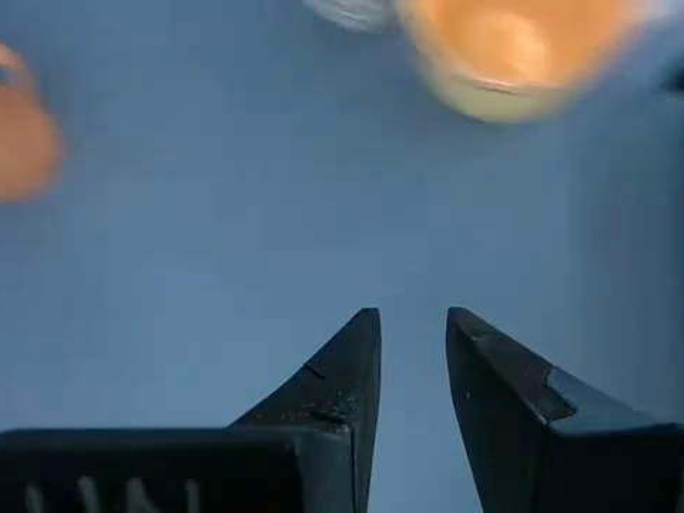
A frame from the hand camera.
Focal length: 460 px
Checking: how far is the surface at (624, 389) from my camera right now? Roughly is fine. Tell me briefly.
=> The scene depth at the surface at (624, 389) is 10 inches.
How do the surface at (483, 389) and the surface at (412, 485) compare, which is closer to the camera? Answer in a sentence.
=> Checking the surface at (483, 389) against the surface at (412, 485), the one with less depth is the surface at (483, 389).
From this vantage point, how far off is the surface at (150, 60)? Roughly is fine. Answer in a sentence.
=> Measured from the camera, the surface at (150, 60) is 12 inches away.
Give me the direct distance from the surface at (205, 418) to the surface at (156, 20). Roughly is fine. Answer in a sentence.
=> distance from the surface at (205, 418) to the surface at (156, 20) is roughly 10 inches
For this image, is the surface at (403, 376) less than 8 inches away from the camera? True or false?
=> False
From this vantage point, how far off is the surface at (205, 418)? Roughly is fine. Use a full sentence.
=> The distance between the camera and the surface at (205, 418) comes out to 12 inches.
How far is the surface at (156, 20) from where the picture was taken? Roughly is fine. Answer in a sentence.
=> The surface at (156, 20) appears at a camera distance of 12 inches.
